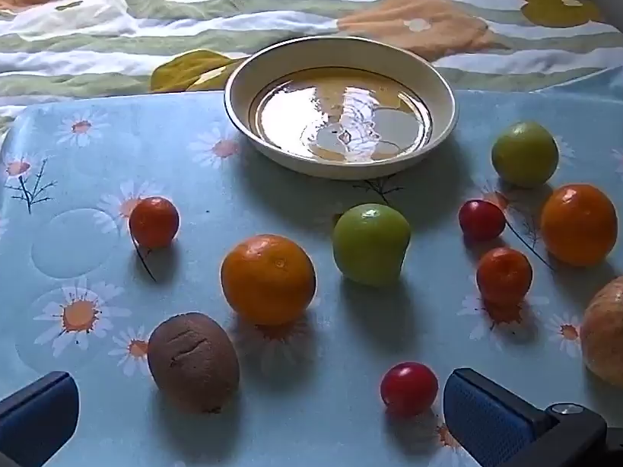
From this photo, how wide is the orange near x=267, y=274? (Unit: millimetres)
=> 57 mm
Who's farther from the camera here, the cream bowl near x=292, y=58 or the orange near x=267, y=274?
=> The cream bowl
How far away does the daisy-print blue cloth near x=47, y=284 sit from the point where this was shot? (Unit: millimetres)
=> 391 mm
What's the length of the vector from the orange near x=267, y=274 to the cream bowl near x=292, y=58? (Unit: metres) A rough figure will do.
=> 0.28 m
